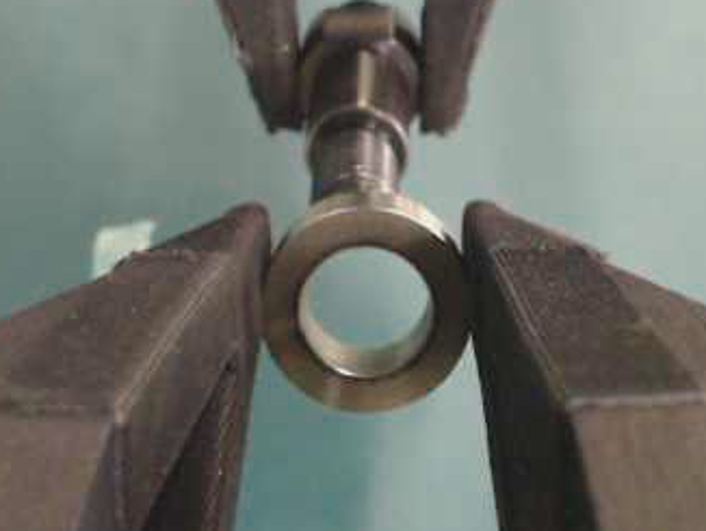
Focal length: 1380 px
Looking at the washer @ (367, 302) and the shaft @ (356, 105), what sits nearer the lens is the shaft.
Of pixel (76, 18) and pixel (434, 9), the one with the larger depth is pixel (76, 18).
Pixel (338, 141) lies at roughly 15.8 cm from the camera.
